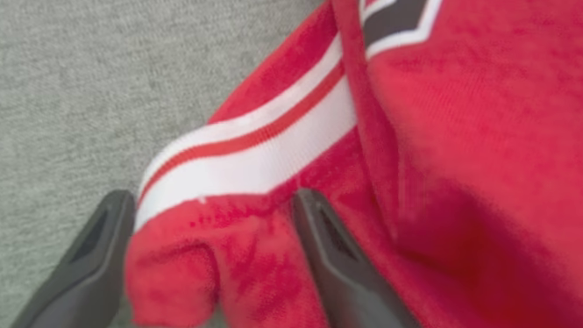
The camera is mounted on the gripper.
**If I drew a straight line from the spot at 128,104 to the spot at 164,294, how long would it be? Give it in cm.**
5.0 cm

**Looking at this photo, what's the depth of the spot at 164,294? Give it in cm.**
8.9 cm

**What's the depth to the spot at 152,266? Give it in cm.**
8.9 cm

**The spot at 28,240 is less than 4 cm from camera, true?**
no

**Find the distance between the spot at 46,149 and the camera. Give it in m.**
0.102 m

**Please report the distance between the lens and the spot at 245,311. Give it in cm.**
8.8 cm

